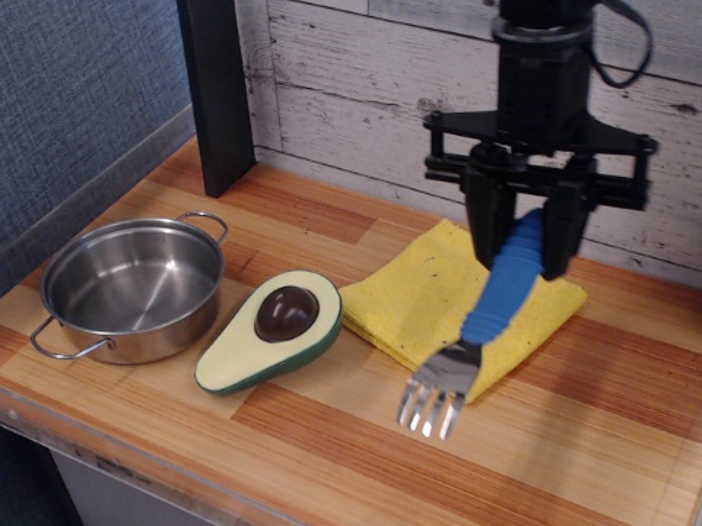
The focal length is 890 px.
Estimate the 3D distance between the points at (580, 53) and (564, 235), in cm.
7.6
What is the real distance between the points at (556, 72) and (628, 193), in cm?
6.1
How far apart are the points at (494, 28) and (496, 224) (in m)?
0.090
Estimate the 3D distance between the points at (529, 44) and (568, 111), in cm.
4.1
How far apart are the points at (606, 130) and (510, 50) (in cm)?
6.0
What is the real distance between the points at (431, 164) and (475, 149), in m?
0.024
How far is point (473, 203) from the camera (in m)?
0.402
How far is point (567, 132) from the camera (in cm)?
37.9
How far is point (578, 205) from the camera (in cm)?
38.0
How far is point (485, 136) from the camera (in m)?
0.385
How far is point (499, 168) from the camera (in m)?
0.397
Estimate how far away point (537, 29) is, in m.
0.347
